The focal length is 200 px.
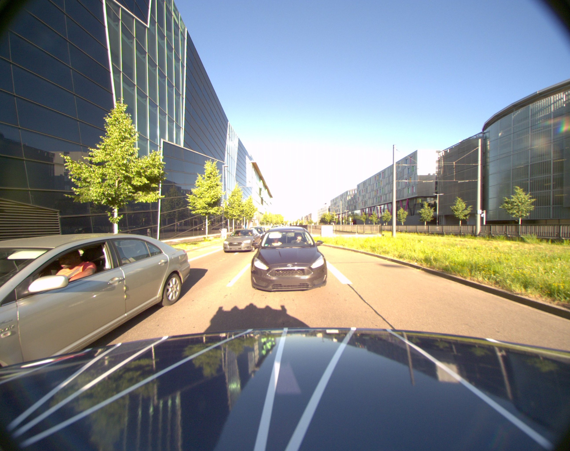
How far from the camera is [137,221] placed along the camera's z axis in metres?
15.9

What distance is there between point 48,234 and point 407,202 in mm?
89222

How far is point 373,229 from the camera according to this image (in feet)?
78.9

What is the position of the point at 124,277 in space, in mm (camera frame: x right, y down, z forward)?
(-2376, 723, 2934)

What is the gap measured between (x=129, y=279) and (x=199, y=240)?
19443mm

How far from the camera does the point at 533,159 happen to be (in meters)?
36.6

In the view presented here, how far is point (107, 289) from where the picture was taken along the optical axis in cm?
256

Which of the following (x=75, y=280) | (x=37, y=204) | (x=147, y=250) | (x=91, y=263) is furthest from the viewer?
(x=37, y=204)

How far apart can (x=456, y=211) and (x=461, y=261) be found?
144 feet

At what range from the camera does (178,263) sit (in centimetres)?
419

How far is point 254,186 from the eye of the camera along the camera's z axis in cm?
7119

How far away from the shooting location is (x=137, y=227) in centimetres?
1582

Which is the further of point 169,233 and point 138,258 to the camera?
point 169,233

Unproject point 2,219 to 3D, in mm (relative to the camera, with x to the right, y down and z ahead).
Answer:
(-11911, -333, 8419)

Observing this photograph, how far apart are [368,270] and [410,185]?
81759 mm

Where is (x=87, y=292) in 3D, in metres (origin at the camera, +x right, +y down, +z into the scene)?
(-2.51, 0.81, 2.53)

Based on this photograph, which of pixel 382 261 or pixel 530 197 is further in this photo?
pixel 530 197

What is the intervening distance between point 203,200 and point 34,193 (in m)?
9.58

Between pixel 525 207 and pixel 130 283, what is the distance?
4766 cm

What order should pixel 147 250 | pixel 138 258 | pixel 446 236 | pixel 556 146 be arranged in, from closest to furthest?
pixel 138 258 → pixel 147 250 → pixel 446 236 → pixel 556 146

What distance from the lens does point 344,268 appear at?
7573 millimetres

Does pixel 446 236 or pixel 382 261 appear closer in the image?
pixel 382 261

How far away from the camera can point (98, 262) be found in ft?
9.02
